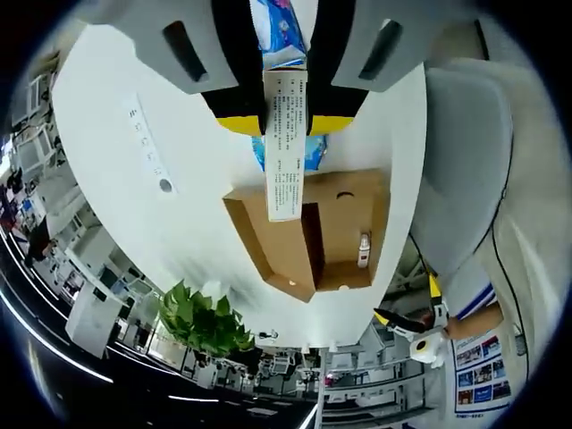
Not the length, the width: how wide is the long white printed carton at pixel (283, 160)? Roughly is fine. 26 mm
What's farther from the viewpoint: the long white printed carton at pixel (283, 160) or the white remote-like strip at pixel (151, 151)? the white remote-like strip
